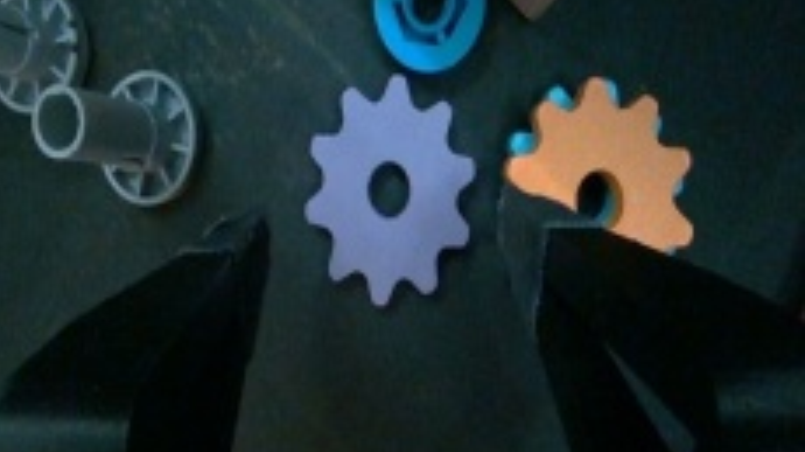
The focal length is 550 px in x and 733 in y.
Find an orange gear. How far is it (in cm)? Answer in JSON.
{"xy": [607, 141], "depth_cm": 15.4}
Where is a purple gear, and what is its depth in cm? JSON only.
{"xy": [407, 247], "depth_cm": 16.8}
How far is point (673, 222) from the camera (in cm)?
15.1
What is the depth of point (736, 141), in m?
0.166
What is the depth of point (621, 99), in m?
0.169
